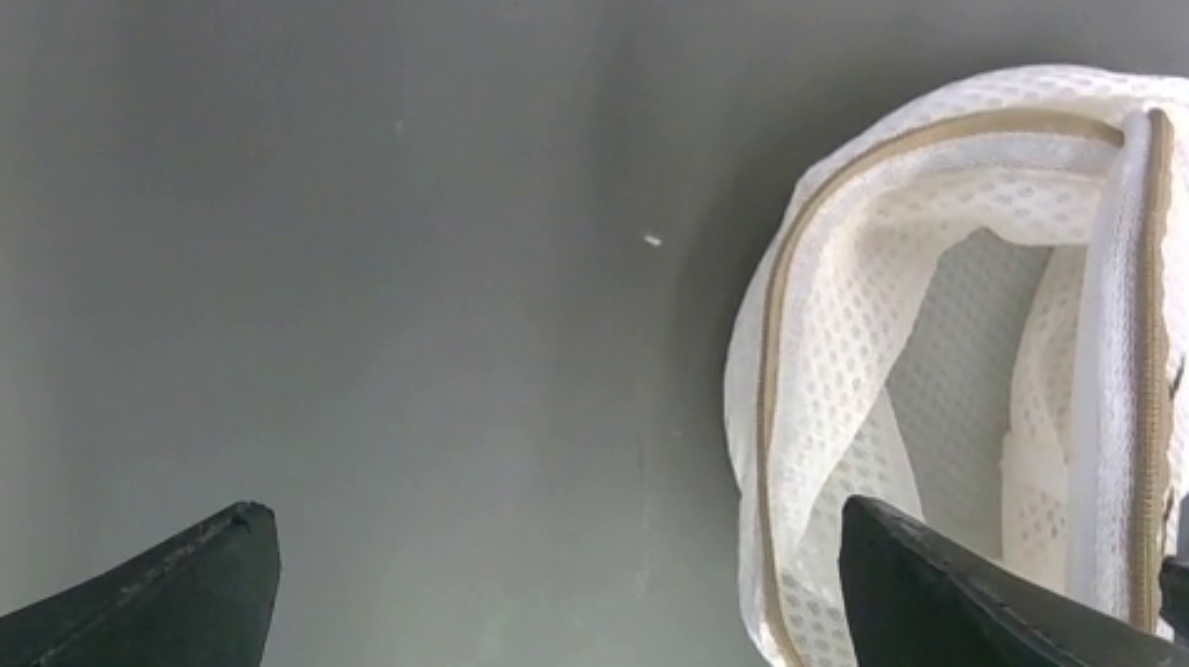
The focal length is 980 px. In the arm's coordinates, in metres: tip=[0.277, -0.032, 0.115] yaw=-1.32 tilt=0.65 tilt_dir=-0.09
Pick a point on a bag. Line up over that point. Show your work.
Bag: at (985, 373)
Going straight down, the gripper lands at: (458, 373)
Gap right in the image ≈ 0.152 m
Gap up in the image ≈ -0.010 m
Image right, in the arm's axes = (cos(yaw), sin(yaw)) = (cos(-1.32), sin(-1.32)) = (0.248, -0.969)
Image up, in the arm's axes = (-sin(yaw), cos(yaw)) = (0.969, 0.248)
Move = gap right × image right + gap up × image up = 0.152 × (0.248, -0.969) + (-0.010) × (0.969, 0.248) = (0.028, -0.150) m
New position = tip + move = (0.277, -0.032) + (0.028, -0.150) = (0.305, -0.182) m
Distance to move = √(0.028² + (-0.150)²) = 0.153 m
Lined up to begin with (within 0.02 m)? 0.153 ≥ 0.02, so no
